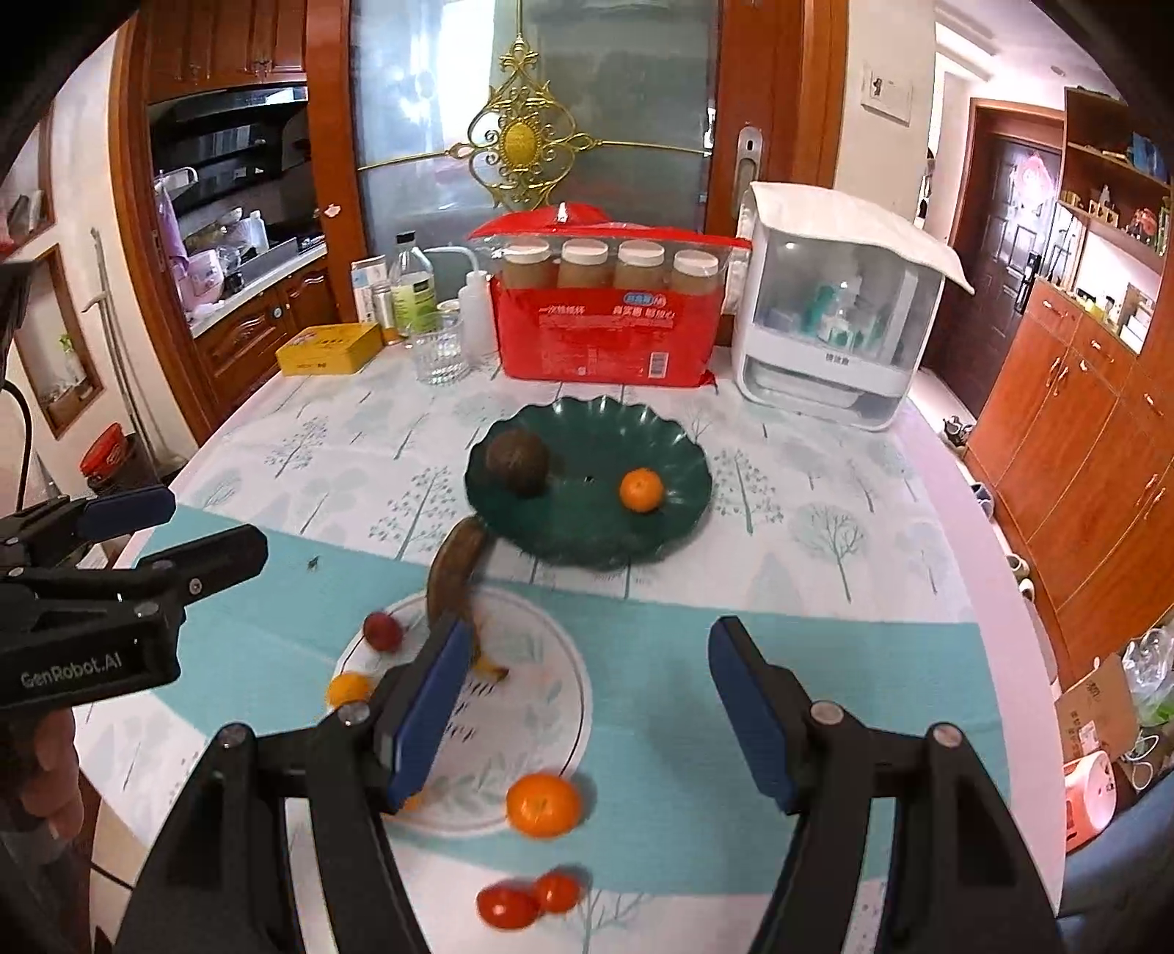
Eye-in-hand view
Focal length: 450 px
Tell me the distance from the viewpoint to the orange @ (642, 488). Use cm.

40.4

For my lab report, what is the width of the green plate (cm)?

23.8

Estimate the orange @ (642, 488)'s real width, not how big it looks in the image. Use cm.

4.1

